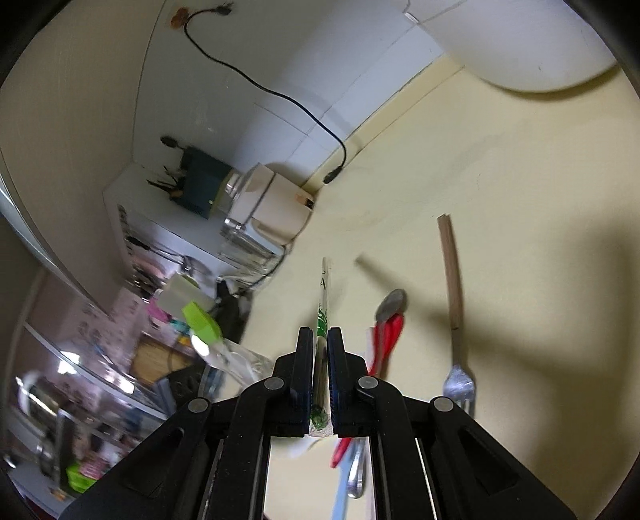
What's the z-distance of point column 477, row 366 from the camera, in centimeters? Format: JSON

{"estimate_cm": 12.1}

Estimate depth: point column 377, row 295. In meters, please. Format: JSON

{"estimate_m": 0.250}

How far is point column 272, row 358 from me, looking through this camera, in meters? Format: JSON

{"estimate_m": 0.402}

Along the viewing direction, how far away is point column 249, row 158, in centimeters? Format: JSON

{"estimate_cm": 62.2}

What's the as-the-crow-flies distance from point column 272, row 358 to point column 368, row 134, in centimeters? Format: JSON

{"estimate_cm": 50.7}

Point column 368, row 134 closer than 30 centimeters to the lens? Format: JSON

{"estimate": false}

